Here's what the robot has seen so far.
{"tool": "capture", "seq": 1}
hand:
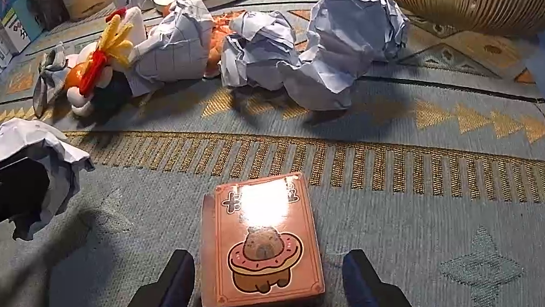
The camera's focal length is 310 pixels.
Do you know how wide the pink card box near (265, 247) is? 0.044 metres
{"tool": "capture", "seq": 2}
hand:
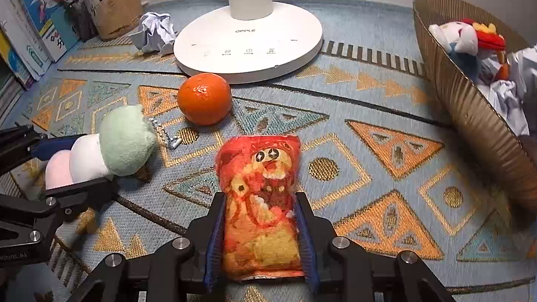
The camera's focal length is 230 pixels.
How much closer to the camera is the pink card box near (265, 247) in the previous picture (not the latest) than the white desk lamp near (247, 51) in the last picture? 0.080 metres
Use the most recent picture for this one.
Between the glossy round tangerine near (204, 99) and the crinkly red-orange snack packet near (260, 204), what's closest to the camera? The crinkly red-orange snack packet
